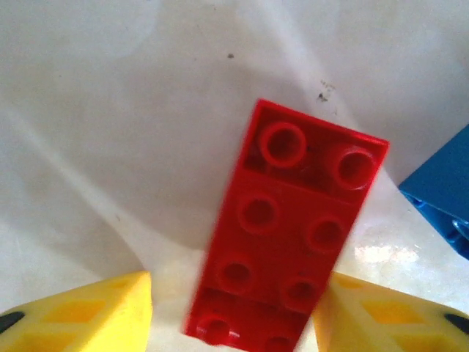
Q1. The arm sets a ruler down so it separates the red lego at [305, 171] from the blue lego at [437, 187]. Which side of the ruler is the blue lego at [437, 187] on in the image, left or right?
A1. right

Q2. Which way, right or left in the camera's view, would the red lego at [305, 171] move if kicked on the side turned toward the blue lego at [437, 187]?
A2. left

